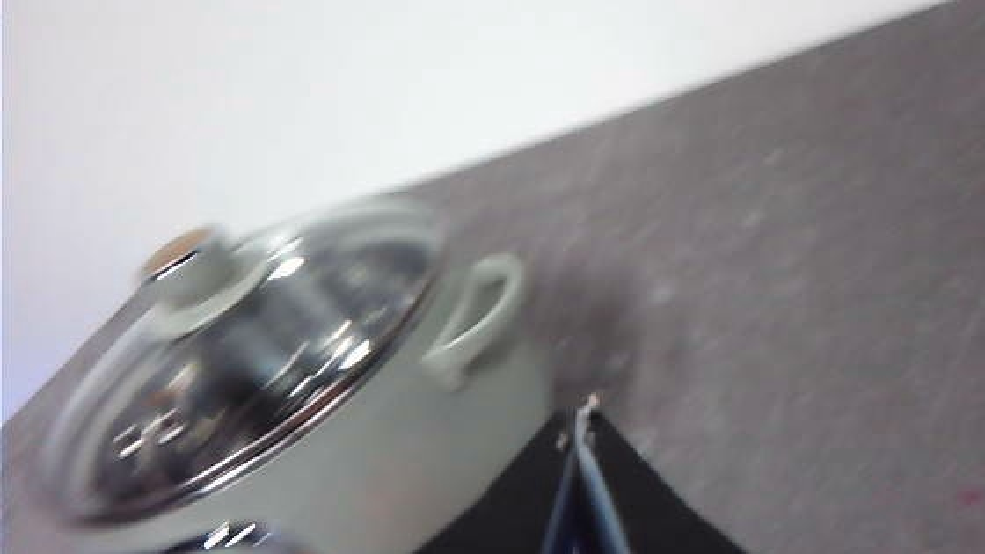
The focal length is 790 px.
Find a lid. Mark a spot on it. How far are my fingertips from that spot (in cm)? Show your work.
Where the fingertips would meet: pixel (576, 430), depth ≈ 13.4 cm
Lid: pixel (150, 419), depth ≈ 46.7 cm
Forward = object depth − fingertip depth = 46.7 − 13.4 = 33.3 cm
Right of the fingertips ≈ -25.0 cm
Down from the fingertips ≈ 5.8 cm
Straight-line distance = √(forward² + right² + down²) = √(33.3² + (-25.0)² + 5.8²) = 42.0 cm
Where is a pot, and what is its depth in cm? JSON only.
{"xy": [313, 410], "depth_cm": 32.4}
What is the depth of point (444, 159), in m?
0.912
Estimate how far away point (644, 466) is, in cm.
10.8
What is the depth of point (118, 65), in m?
0.902
